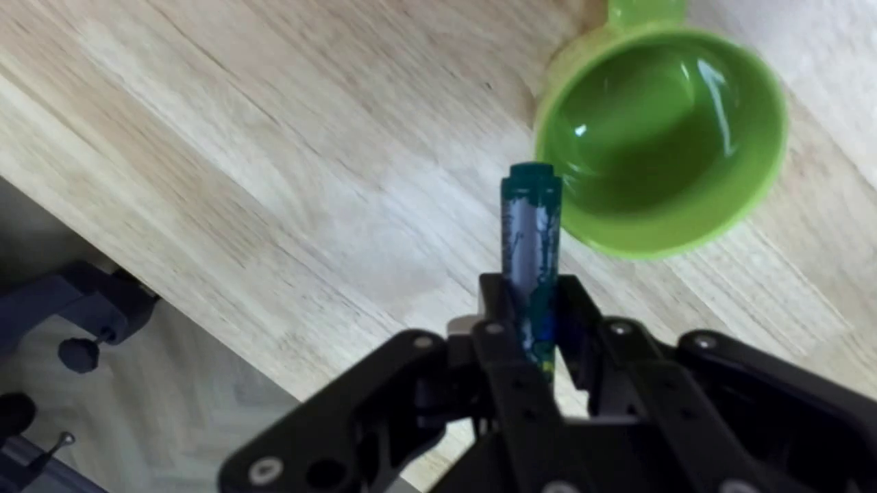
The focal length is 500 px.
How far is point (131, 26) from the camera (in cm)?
28.7
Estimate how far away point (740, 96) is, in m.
0.186
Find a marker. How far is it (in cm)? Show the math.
Position in the image: (531, 226)
Edges: (502, 269), (558, 272)
Size in pixels = √((558 − 502)² + (272 − 269)²) = 56 px
True size ≈ 1.8 cm
Distance = focal length × true size / size in pixels = 500 × 1.8 / 56 = 16.1 cm
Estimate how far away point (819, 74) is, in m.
0.244
